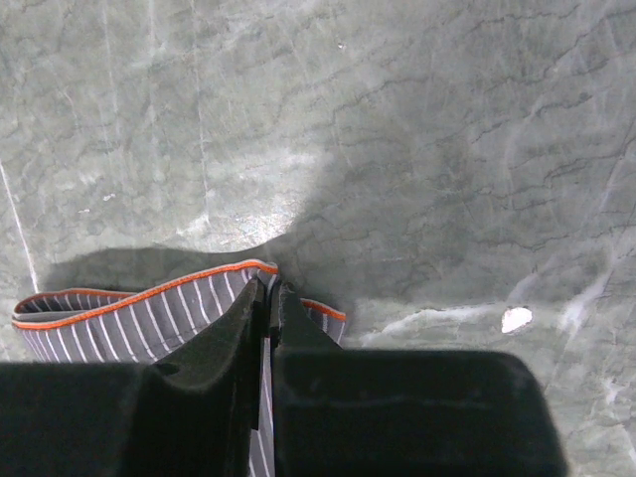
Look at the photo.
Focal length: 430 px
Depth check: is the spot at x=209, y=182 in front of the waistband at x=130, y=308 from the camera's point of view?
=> yes
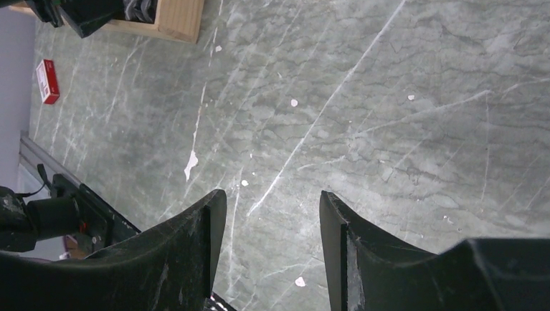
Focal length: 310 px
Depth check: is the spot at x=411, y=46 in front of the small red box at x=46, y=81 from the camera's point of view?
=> yes
